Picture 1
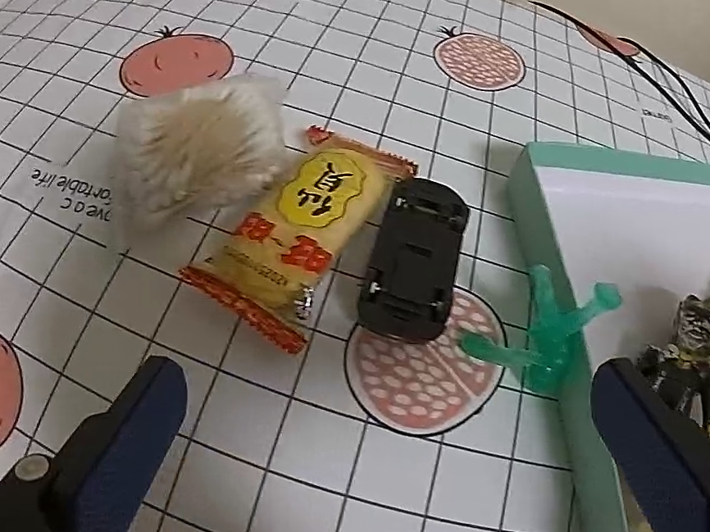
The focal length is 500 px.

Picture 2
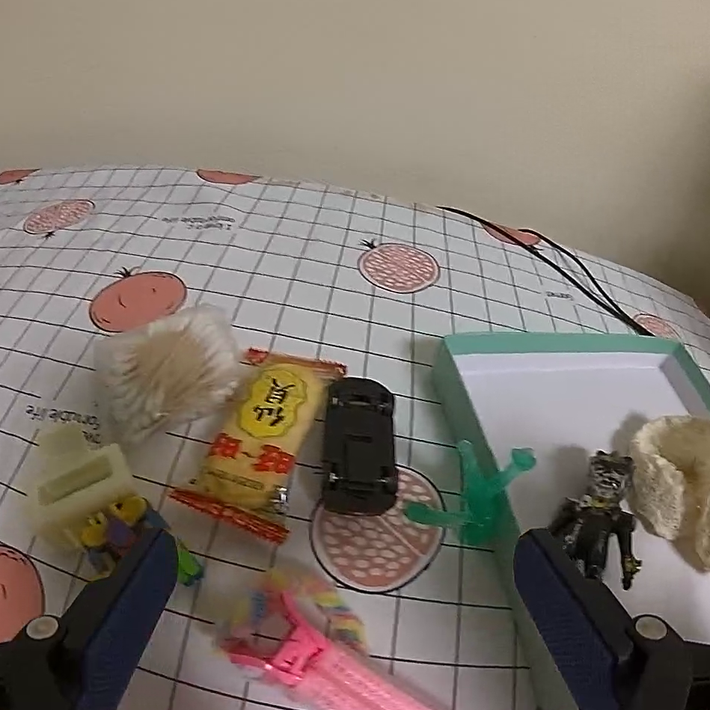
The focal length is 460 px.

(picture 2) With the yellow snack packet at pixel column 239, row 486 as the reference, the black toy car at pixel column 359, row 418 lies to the right in the picture.
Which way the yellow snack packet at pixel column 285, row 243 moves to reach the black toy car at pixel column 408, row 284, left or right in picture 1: right.
